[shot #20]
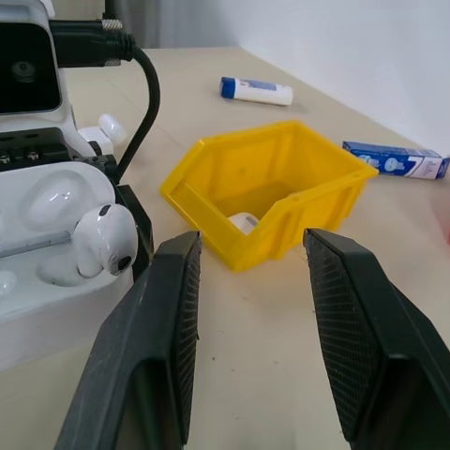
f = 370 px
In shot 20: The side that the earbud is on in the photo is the left.
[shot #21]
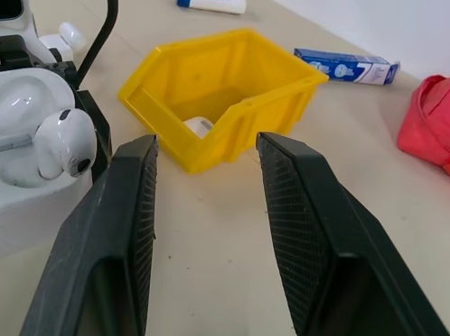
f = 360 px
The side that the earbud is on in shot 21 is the left.
